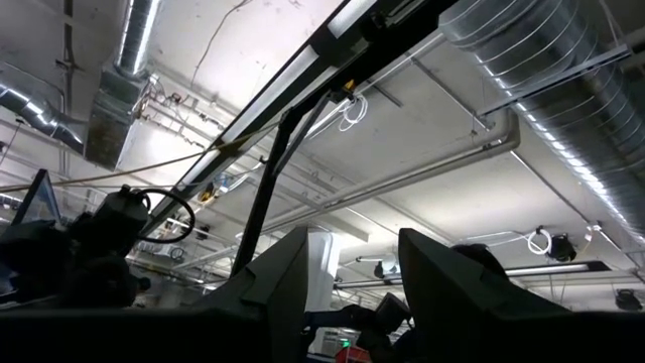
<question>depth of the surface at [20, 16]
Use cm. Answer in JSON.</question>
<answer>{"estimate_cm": 258.1}</answer>
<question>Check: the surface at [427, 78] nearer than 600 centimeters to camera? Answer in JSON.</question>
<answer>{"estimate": true}</answer>
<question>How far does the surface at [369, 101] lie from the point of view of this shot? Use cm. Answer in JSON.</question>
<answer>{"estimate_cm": 268.4}</answer>
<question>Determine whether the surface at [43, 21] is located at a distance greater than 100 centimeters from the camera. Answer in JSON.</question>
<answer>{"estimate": true}</answer>
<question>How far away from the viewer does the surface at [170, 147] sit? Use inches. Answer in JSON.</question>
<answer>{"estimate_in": 138.2}</answer>
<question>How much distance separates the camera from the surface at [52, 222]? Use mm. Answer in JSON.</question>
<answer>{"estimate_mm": 384}</answer>
